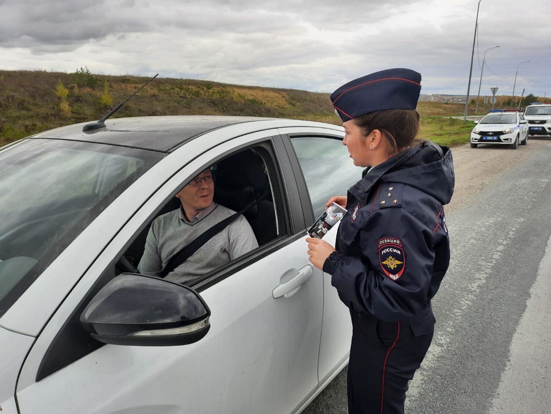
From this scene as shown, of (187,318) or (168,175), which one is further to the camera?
(168,175)

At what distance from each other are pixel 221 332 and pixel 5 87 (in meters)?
33.9

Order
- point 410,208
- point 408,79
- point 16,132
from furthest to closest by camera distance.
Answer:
point 16,132, point 408,79, point 410,208

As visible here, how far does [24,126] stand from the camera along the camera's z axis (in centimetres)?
1667

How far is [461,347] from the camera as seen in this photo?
2.86m

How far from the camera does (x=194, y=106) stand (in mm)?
35406

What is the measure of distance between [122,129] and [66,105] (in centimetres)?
2402

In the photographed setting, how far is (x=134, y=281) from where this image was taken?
105cm

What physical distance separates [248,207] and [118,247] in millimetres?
957

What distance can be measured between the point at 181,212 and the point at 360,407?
1.26 metres

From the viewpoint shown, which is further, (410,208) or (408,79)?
(408,79)

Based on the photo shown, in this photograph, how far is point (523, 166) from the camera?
418 inches

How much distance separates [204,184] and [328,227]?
702 millimetres

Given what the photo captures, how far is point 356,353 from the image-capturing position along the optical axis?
166 cm

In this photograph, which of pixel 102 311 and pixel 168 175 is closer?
pixel 102 311

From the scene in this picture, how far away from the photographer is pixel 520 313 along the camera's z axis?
328 centimetres

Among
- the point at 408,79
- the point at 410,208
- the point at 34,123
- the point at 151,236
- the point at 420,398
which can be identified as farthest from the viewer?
the point at 34,123

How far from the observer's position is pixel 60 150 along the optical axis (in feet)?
5.78

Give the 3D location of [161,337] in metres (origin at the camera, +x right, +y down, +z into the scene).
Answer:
(-0.30, 0.35, 1.02)

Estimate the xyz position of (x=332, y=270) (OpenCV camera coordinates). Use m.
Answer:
(0.22, 0.24, 1.45)

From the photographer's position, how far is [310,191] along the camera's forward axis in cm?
201

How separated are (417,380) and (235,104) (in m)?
41.5

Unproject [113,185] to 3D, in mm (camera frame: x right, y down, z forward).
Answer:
(-573, -75, 1365)
